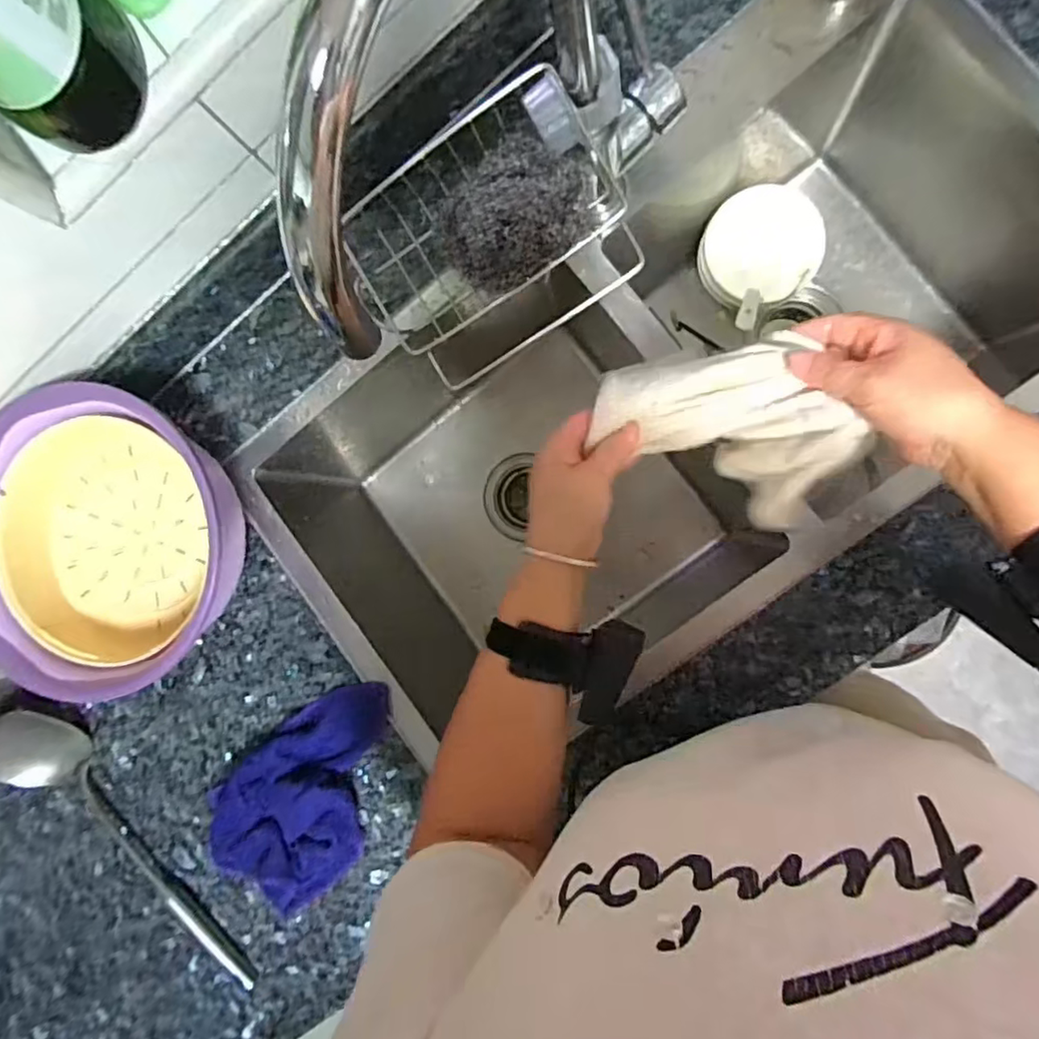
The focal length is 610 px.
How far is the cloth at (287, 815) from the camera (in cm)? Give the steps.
Edges: (214, 863), (388, 689)
Real size ≈ 23.1 cm
Apparent size = √((388 − 214)² + (863 − 689)²) = 246 px
Distance from the camera = focal length × real size / apparent size = 610 × 23.1 / 246 = 57.3 cm
